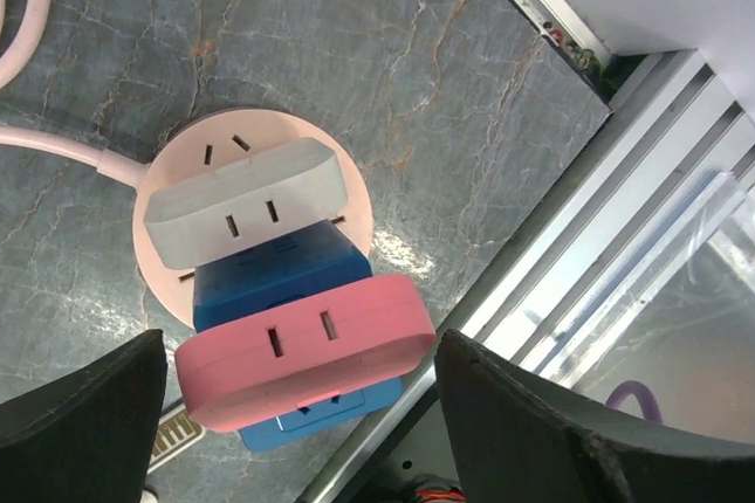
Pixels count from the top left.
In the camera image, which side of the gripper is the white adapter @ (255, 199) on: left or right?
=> left
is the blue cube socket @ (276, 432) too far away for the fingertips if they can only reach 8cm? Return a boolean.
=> False
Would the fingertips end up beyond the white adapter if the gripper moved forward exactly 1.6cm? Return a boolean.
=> False
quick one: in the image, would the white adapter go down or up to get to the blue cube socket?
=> down
